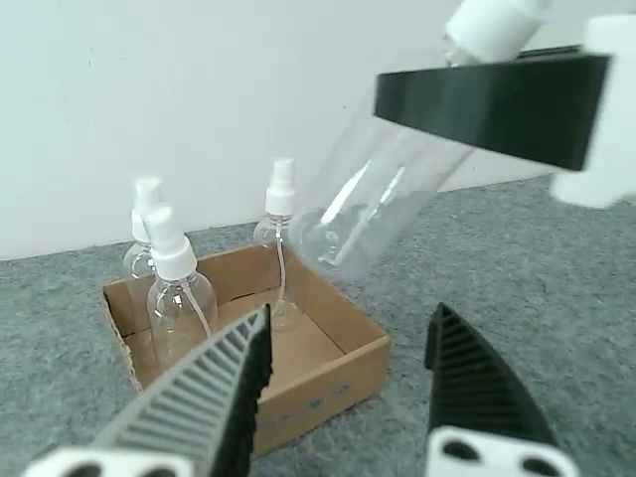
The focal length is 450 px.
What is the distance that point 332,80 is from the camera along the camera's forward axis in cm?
58.9

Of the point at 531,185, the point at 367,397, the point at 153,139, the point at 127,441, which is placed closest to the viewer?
the point at 127,441

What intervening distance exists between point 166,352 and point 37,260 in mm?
271

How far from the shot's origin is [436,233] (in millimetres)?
655

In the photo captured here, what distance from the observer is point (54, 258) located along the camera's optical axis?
1.731ft

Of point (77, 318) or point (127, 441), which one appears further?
point (77, 318)

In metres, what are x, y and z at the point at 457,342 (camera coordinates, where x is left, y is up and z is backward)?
(-0.034, -0.024, -0.109)

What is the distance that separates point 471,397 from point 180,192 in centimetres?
54.6

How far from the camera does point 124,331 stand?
42.4cm

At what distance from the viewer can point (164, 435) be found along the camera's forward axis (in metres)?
0.081

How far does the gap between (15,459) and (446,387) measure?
0.357 m

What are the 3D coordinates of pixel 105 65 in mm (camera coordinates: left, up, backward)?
(224, 187, -476)

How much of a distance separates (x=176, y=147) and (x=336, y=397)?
36.5cm

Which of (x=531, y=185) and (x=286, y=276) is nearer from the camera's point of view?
(x=286, y=276)

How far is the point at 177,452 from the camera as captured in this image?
0.078 m

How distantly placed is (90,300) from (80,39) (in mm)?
266

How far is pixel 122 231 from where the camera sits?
1.891 feet

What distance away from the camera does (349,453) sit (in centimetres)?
33.8

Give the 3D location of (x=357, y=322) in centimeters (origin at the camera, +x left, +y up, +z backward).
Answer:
(-3.5, -7.1, -39.6)

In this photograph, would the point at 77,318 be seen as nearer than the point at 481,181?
Yes

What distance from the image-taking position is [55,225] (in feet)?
1.755

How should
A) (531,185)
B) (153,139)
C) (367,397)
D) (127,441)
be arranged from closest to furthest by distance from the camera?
(127,441) → (367,397) → (153,139) → (531,185)
